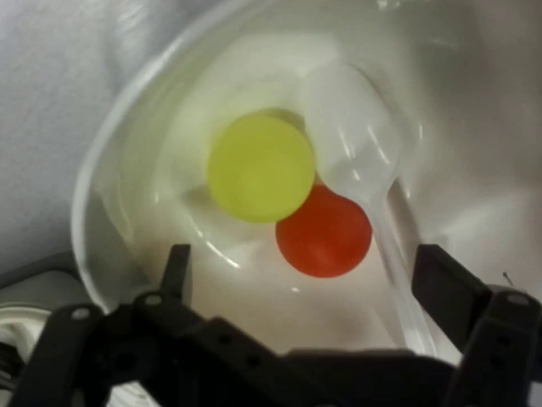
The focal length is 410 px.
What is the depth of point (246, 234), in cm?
20.6
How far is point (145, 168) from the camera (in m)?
0.186
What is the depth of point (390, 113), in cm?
17.1
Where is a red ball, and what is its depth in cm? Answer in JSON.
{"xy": [323, 236], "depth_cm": 16.8}
